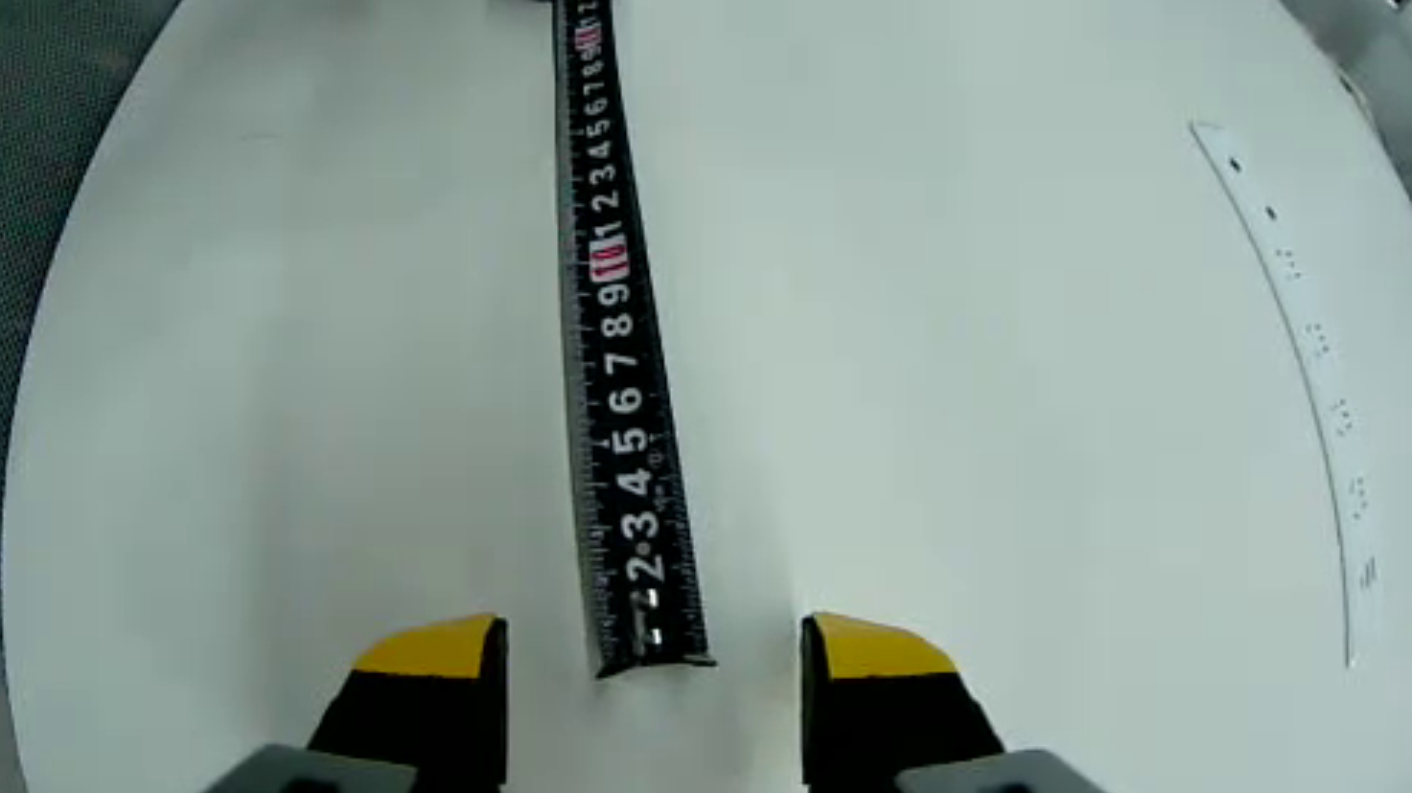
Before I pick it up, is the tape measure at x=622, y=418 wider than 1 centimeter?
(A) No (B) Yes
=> (B)
